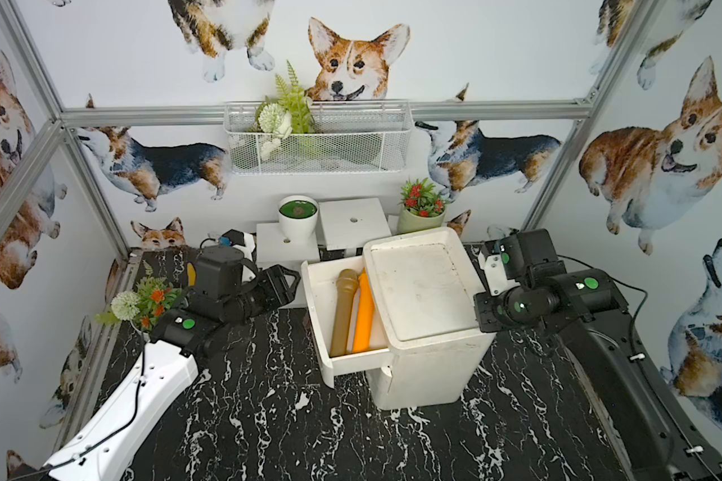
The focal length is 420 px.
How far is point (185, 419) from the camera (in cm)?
91.1
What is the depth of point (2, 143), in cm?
77.3
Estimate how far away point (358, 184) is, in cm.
111.5
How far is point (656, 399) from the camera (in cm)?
43.1
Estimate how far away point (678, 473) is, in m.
0.40
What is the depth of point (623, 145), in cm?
89.2
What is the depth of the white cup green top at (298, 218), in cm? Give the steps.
Endpoints: (298, 194), (298, 241)
True size ≈ 12.0 cm
Size in pixels = 241 − 194 = 47 px
Distance = focal length × true size / size in pixels = 420 × 12.0 / 47 = 107.2 cm
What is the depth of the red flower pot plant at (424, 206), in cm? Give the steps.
Endpoints: (400, 206), (447, 206)
True size ≈ 10.8 cm
Size in pixels = 447 − 400 = 47 px
Distance = focal length × true size / size in pixels = 420 × 10.8 / 47 = 96.5 cm
